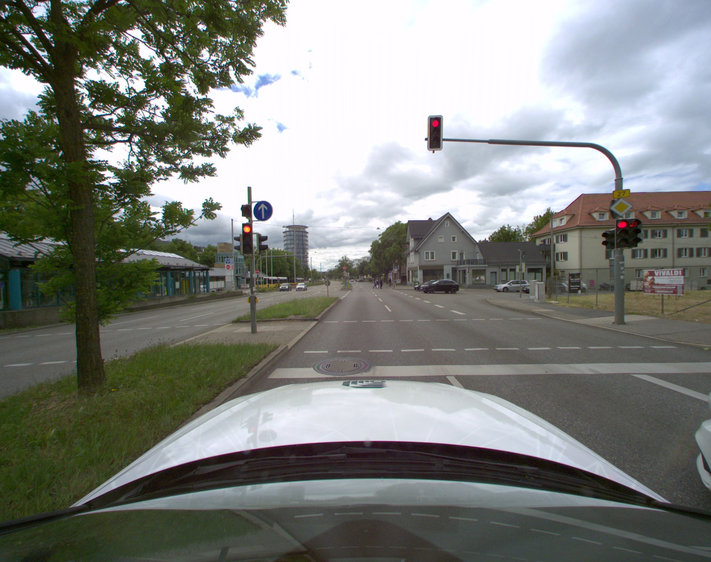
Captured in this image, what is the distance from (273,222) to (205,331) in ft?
13.4

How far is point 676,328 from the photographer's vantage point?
7.23 metres

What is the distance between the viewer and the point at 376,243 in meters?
60.5

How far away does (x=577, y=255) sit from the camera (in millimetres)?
40049

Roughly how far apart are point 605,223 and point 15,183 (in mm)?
53654

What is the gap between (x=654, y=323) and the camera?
7.92 m

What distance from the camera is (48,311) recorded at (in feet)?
41.0

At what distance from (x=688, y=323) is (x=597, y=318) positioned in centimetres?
205

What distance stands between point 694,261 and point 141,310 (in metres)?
68.0

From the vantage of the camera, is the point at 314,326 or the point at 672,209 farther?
the point at 672,209

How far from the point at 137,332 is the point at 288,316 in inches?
198

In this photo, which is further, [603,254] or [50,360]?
[603,254]

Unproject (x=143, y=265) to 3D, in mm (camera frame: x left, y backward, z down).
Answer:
(2819, -3449, -183)

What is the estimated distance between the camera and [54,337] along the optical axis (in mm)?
8930

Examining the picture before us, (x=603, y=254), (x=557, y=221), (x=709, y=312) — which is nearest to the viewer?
(x=709, y=312)

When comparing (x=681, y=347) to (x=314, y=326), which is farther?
(x=314, y=326)

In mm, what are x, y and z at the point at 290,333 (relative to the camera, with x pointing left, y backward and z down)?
(1968, -7453, 1502)

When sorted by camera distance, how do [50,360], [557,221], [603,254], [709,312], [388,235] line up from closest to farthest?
[50,360], [709,312], [603,254], [557,221], [388,235]

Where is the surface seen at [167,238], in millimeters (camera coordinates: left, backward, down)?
(2638, -3630, -550)

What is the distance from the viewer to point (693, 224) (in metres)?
38.9

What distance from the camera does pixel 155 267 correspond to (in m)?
3.69

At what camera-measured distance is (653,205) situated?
40.3 metres

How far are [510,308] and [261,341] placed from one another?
12.0m
